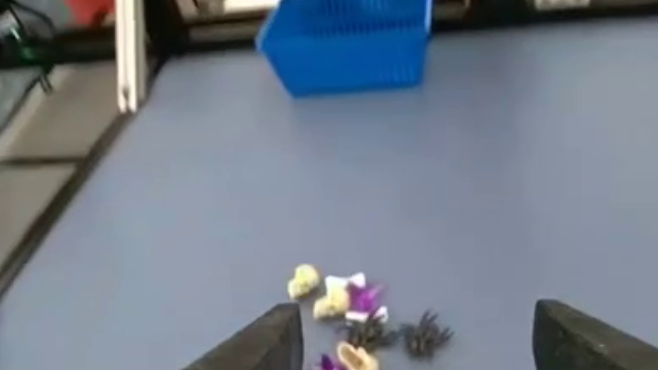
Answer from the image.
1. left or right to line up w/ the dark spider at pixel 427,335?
The dark spider at pixel 427,335? right.
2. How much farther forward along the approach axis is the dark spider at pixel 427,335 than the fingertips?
175 millimetres from the fingertips.
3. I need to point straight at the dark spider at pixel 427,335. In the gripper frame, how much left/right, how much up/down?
Move 24 millimetres right and 99 millimetres down.
